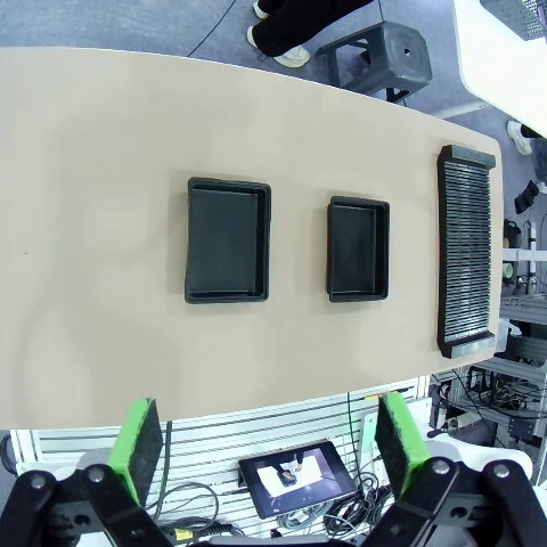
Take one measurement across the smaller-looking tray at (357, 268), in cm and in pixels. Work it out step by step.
Actual span ≈ 18.8 cm
Opposite edges: (357, 300), (359, 199)
Span in the image = √((359 − 357)² + (300 − 199)²) = 101 px
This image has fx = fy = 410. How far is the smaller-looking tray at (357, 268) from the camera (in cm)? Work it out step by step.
Distance = focal length × actual span / span in the image = 410 × 18.8 / 101 = 76.3 cm
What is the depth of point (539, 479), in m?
1.48
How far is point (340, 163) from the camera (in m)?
0.74
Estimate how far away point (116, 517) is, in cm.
8.3
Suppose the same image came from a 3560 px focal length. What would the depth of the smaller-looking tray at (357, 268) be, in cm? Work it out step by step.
Distance = focal length × actual span / span in the image = 3560 × 18.8 / 101 = 662.7 cm
